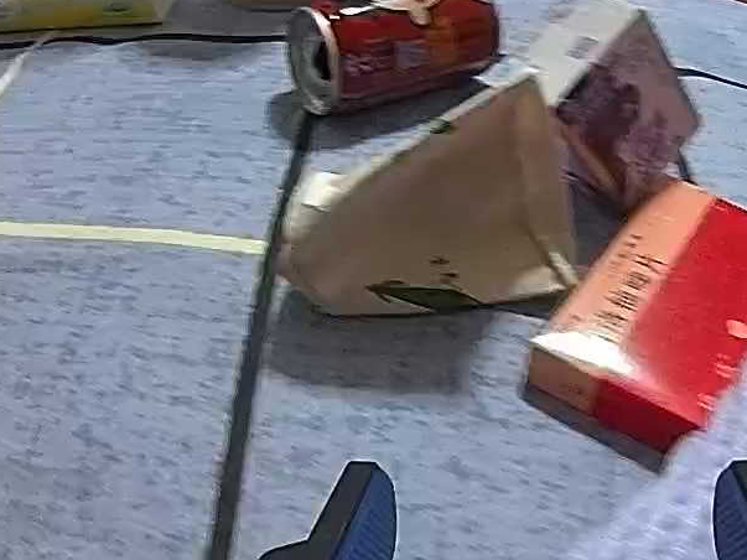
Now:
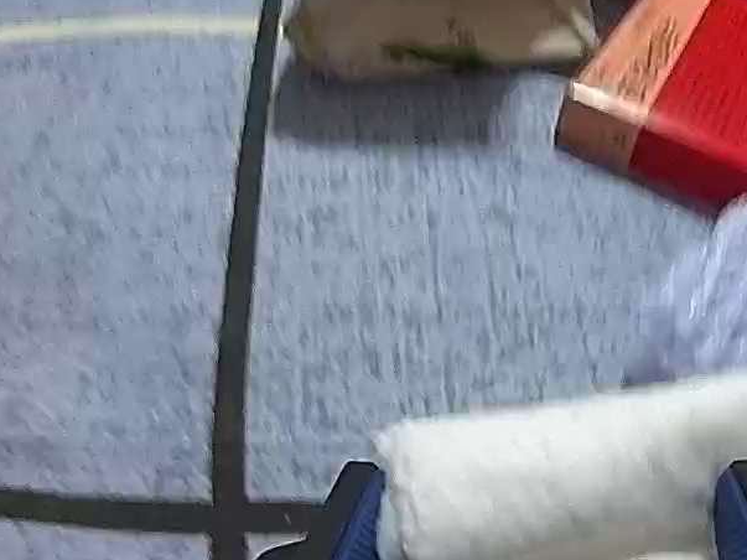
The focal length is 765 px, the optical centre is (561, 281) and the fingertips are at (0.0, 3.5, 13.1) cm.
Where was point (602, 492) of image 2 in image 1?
out of view
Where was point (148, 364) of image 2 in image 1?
out of view
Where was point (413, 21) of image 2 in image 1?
[398, 264]
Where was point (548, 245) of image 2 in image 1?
[494, 502]
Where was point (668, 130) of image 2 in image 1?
[626, 381]
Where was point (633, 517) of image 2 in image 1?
out of view
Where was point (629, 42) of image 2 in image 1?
[605, 280]
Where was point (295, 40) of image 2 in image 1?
[290, 279]
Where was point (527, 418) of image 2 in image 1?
out of view
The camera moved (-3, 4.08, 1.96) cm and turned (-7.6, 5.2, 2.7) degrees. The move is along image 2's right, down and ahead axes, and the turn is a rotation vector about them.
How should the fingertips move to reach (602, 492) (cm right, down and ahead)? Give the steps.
In image 1: out of view, so can't triangulate
Depth ~ 11.4 cm
Right of the camera = (x - centre x) * depth / focal length = (602 - 561) * 11.4 / 765 = 0.6 cm
Down from the camera = (y - centre y) * depth / focal length = (492 - 281) * 11.4 / 765 = 3.1 cm
Offset = (right, down, depth) - fingertips = (0.6, 3.1, 11.4) - (0.0, 3.5, 13.1) = (0.6, -0.4, -1.7) cm
Between the fingers? yes
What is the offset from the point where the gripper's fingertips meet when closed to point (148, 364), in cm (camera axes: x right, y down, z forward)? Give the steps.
In image 1: out of view, so can't triangulate
Depth ~ 13.6 cm
Right of the camera ~ -8.2 cm
Down from the camera ~ 1.7 cm
Offset = (right, down, depth) - fingertips = (-8.2, 1.7, 13.6) - (0.0, 3.5, 13.1) = (-8.2, -1.8, 0.5) cm
Between the fingers? no
